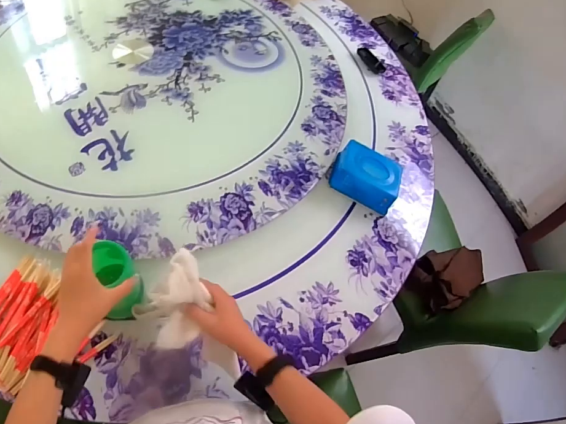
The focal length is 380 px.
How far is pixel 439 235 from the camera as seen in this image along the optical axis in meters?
1.254

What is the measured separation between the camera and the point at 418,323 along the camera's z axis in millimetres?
1128

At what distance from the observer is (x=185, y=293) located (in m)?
0.521

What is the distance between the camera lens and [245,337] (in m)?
0.509

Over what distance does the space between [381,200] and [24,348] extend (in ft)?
2.520

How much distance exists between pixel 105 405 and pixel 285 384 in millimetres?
322

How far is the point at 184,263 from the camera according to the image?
53.8cm

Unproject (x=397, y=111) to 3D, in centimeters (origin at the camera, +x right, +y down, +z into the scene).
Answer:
(34.9, -28.3, 104.7)

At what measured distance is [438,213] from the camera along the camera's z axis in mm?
1298

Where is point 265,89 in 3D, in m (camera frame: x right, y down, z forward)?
(-0.033, -0.303, 0.913)

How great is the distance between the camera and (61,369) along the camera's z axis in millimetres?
373

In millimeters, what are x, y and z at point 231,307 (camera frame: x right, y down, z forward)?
(-74, 144, 556)

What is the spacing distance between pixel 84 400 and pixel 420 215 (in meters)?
0.830

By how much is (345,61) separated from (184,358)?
923 millimetres

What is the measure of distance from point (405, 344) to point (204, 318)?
0.910m

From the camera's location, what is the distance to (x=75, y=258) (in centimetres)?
46.0

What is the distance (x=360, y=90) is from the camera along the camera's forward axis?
103.5 centimetres
